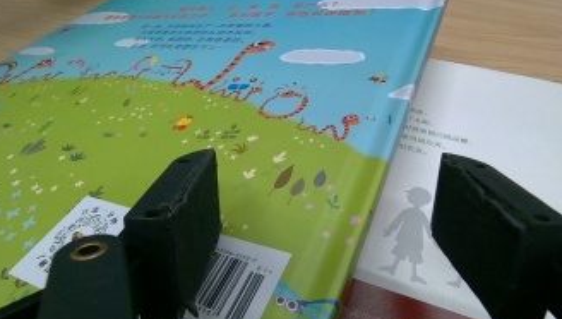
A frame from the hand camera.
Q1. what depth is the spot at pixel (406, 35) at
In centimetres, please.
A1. 16.5 cm

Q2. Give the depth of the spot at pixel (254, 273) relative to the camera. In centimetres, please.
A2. 9.4 cm

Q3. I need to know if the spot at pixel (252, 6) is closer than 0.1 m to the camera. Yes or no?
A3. no

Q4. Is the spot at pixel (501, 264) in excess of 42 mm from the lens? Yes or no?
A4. yes

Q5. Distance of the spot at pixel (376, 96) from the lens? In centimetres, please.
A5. 12.7 cm

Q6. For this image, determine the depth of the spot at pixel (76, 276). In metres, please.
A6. 0.056 m

